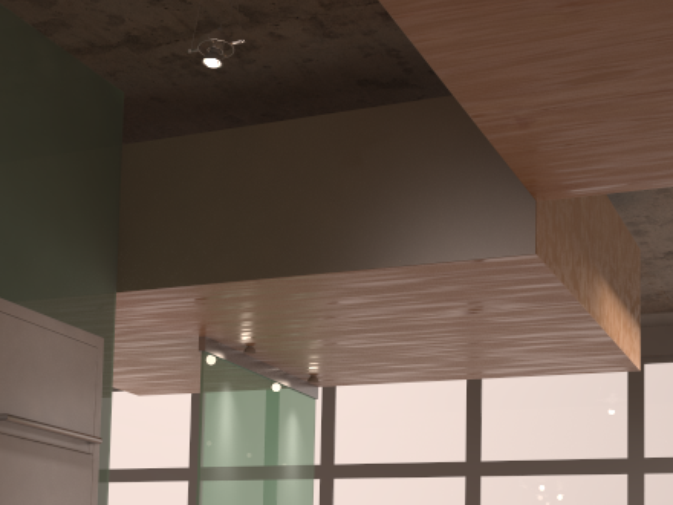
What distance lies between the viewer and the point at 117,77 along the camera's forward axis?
5.13m

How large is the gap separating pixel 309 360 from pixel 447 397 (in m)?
2.98

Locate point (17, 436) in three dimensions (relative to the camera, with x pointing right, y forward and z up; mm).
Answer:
(-890, 3697, -507)

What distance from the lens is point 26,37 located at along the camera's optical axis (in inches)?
183

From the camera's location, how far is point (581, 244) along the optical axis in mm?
5271

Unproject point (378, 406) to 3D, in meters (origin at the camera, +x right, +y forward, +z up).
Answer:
(0.29, 9.27, -1.04)

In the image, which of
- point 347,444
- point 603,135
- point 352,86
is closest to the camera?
point 603,135

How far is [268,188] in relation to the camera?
494 centimetres

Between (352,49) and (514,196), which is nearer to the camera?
(514,196)

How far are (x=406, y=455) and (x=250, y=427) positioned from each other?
3104 millimetres

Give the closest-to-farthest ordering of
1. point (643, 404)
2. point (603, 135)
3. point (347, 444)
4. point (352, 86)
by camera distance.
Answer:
point (603, 135) → point (352, 86) → point (643, 404) → point (347, 444)

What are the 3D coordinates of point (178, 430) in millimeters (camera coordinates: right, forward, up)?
(-1146, 9771, -1286)

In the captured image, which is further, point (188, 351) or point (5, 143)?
point (188, 351)

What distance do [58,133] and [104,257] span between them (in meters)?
0.50

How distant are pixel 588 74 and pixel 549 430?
5526 millimetres

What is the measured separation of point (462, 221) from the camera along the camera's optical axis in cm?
465

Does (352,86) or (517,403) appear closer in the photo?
(352,86)

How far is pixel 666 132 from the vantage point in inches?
156

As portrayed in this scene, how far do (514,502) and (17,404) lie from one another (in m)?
5.59

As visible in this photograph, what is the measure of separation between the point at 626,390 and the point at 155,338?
388 centimetres

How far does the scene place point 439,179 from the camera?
4716 millimetres

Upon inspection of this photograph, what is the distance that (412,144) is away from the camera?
479 cm

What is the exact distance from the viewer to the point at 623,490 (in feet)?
28.1
